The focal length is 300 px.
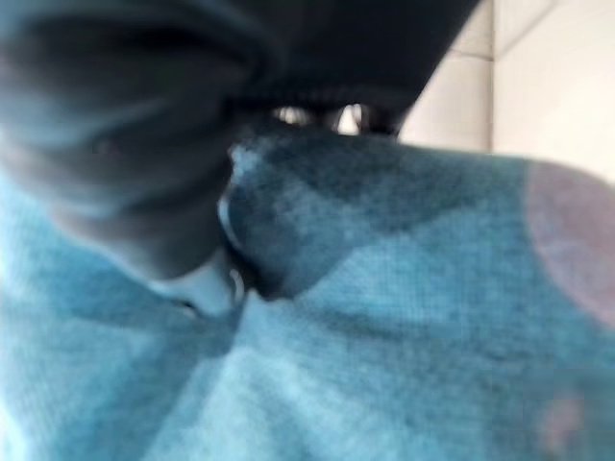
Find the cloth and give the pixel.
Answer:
[385,318]

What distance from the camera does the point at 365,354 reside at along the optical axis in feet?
0.276

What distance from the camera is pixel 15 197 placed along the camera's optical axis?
8.8 cm

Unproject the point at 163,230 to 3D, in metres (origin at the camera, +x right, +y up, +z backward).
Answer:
(-0.028, 0.003, -0.065)

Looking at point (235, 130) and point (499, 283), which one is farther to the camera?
point (499, 283)

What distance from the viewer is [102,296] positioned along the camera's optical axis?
96 millimetres

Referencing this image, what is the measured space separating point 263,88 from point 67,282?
83 mm

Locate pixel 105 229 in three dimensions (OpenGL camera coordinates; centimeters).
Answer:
(-3.8, 0.3, -6.2)

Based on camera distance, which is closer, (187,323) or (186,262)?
(186,262)

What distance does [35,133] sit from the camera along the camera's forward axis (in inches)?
1.80

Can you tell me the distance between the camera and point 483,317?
3.22 inches

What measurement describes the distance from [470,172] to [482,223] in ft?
0.051

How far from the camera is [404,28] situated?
0.061 m

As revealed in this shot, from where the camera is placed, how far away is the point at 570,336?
3.08 inches

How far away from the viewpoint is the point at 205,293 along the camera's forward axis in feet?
0.280

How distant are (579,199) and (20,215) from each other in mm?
160
